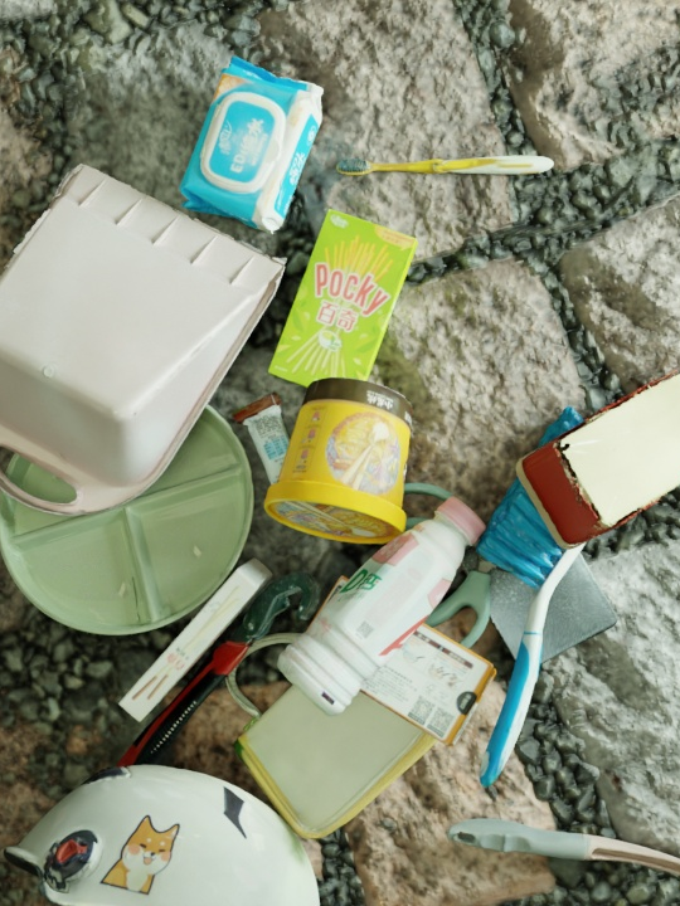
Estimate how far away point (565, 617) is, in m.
0.993
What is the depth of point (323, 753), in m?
0.981
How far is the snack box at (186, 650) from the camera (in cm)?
100.6
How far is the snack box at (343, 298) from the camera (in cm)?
102.4
